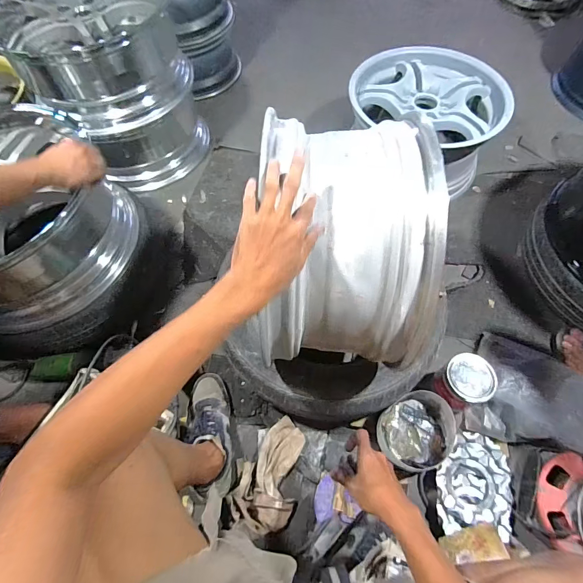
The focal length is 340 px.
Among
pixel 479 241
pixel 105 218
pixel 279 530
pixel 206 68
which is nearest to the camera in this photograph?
pixel 279 530

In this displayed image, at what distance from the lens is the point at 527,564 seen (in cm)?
43.6

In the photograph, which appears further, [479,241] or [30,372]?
[479,241]

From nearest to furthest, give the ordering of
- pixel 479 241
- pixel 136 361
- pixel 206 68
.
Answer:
pixel 136 361, pixel 479 241, pixel 206 68

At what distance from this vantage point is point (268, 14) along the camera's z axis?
182.1cm

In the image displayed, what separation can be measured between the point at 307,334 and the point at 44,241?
562mm

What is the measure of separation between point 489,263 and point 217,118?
127.1cm

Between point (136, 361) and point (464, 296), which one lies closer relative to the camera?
point (136, 361)

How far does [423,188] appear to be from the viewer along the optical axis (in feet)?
1.51

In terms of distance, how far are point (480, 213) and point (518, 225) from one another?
0.11 metres

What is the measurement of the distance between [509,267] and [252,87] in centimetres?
129.4

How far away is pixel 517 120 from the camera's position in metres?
1.26

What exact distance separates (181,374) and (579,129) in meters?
1.55

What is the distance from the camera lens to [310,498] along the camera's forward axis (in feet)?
2.44

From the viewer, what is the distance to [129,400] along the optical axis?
1.003ft

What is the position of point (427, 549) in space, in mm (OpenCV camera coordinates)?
(169, 322, 431)

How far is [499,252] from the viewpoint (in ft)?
3.30

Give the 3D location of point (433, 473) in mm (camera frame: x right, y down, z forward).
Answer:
(309, 397, 749)

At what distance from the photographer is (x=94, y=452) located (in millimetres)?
284

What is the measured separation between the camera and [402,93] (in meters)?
1.05

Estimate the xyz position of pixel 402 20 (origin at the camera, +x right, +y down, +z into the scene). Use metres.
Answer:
(0.568, -1.382, 1.759)

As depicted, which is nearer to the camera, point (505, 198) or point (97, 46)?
point (97, 46)

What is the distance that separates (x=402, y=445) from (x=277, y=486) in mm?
285
